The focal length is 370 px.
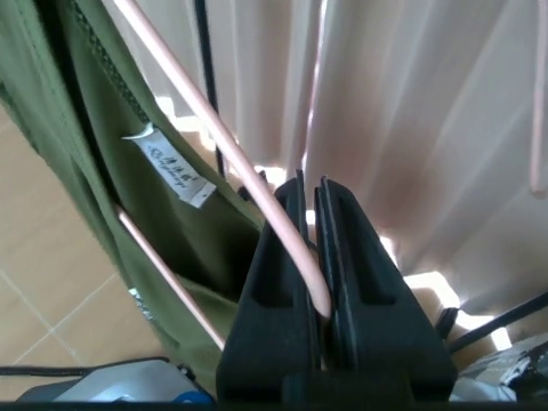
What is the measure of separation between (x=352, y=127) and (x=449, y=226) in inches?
13.38

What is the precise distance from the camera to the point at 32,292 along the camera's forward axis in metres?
1.112

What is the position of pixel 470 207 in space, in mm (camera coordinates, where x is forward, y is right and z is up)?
(785, 427, -4)

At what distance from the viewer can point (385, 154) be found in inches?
32.00

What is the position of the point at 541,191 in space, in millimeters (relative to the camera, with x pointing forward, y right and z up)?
(650, 486, 26)

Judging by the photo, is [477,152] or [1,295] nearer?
[477,152]

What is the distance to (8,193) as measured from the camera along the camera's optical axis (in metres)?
1.281

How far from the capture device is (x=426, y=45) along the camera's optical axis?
57.4cm

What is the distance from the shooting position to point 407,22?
1.854 feet

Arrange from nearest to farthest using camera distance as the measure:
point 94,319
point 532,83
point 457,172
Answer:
point 532,83, point 457,172, point 94,319

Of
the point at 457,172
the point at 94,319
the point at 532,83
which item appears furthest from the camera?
the point at 94,319

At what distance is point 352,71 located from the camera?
2.283 feet

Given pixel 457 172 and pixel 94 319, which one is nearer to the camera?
pixel 457 172

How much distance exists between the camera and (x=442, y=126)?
26.29 inches

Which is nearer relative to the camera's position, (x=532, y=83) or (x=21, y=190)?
(x=532, y=83)

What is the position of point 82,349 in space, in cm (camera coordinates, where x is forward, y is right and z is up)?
(102.7, -52.8, -40.0)

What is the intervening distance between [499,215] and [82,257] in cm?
114.6

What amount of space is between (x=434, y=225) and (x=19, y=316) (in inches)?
46.40

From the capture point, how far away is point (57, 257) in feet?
3.812

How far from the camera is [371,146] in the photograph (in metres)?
0.819

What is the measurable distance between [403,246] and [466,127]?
47.4cm

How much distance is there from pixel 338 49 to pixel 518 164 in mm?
384

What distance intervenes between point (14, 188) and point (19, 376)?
2.058 ft
